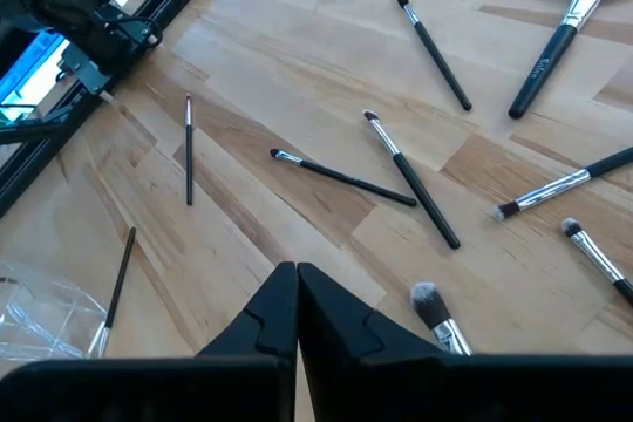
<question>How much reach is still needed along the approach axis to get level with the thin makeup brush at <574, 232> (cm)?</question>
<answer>Roughly 9.9 centimetres.</answer>
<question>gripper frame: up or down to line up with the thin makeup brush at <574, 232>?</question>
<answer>In the gripper's frame, pointing straight at the thin makeup brush at <574, 232> requires the gripper to move down.</answer>
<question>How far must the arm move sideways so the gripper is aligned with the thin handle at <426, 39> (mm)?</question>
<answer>125 millimetres right to line up with the thin handle at <426, 39>.</answer>
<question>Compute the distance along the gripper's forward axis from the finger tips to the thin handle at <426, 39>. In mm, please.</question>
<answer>Around 251 millimetres to go.</answer>
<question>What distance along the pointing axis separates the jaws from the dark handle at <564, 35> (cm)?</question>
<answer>It's 18.4 centimetres.</answer>
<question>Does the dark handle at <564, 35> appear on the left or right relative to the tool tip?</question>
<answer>Right, judging by the image.</answer>
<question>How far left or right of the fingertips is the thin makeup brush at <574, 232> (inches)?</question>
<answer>Looks like 6.5 inches right.</answer>
